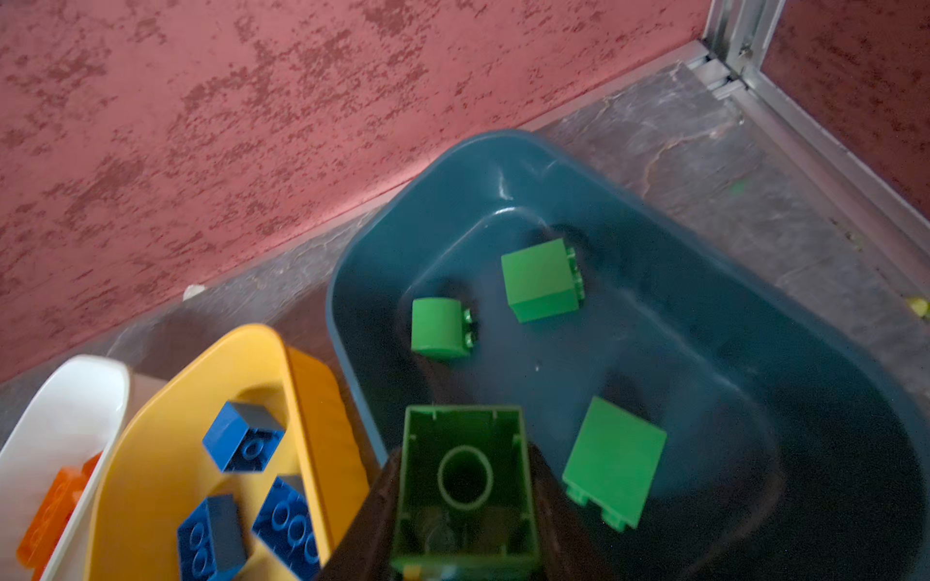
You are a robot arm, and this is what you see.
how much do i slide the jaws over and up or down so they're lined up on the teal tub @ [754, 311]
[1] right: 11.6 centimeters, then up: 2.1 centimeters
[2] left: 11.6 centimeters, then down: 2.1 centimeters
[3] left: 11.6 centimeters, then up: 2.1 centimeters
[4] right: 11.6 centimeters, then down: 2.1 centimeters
1
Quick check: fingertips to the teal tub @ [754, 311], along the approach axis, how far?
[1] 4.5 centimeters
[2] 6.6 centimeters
1
